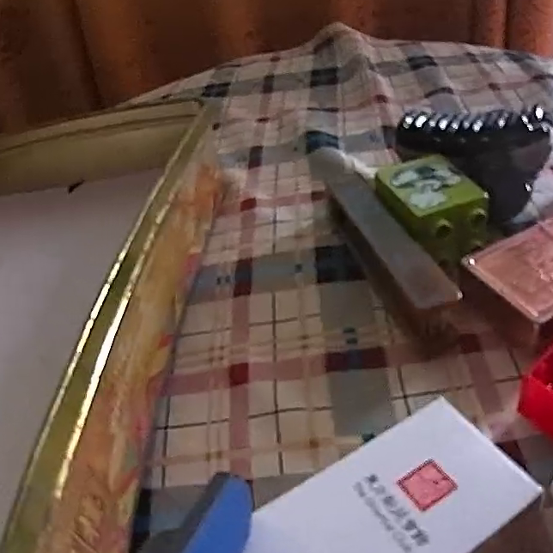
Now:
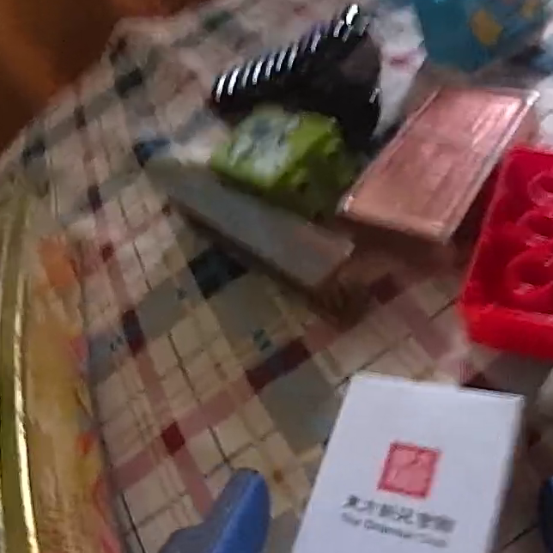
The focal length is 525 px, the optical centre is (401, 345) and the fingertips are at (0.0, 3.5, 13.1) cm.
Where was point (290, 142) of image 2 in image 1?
[447, 193]
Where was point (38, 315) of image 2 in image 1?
[175, 221]
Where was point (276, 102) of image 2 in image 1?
[446, 158]
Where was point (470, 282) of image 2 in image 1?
[541, 363]
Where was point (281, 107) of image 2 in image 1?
[448, 163]
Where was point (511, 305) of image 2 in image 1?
out of view
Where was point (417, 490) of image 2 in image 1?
[423, 503]
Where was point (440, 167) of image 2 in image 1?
out of view
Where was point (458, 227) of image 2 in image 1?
[550, 319]
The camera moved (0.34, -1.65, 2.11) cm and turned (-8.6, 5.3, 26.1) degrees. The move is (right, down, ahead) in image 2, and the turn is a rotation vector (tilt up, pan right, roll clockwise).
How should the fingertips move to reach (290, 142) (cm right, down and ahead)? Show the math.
In image 1: (447, 193)
Lens distortion: too large to triangulate
Estimated depth ≈ 16.0 cm
Right of the camera ≈ -3.6 cm
Down from the camera ≈ -6.7 cm
From the fingertips = (right, down, depth) − fingertips = (-3.6, -6.7, 16.0) − (0.0, 3.5, 13.1) = (-3.6, -10.2, 2.9) cm
Between the fingers? no
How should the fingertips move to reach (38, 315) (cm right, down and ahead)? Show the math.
In image 1: (175, 221)
Lens distortion: too large to triangulate
Estimated depth ≈ 14.7 cm
Right of the camera ≈ -12.4 cm
Down from the camera ≈ -1.0 cm
From the fingertips = (right, down, depth) − fingertips = (-12.4, -1.0, 14.7) − (0.0, 3.5, 13.1) = (-12.4, -4.5, 1.6) cm
Between the fingers? no
